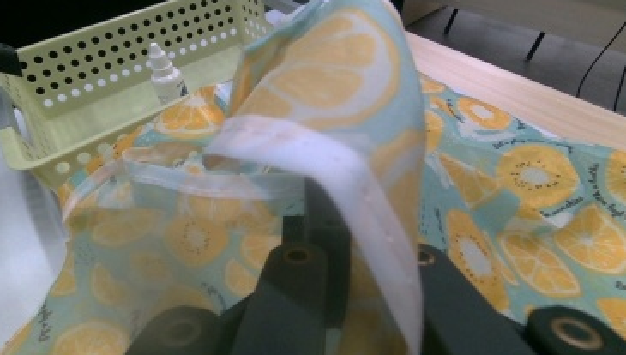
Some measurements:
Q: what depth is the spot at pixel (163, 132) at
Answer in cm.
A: roughly 27.5 cm
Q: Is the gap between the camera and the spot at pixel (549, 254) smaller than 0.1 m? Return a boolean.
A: false
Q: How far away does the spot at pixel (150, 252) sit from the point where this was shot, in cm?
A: roughly 23.8 cm
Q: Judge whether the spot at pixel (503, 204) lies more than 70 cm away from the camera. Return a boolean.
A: false
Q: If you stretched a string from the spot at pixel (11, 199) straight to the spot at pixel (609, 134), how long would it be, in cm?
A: roughly 57.8 cm
